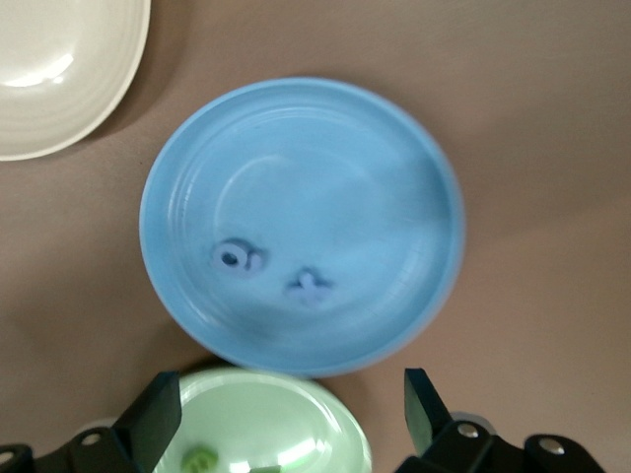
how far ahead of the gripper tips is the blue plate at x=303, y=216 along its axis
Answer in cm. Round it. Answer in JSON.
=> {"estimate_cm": 10}
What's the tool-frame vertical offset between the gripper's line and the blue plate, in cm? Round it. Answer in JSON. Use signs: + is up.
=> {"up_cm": 6}
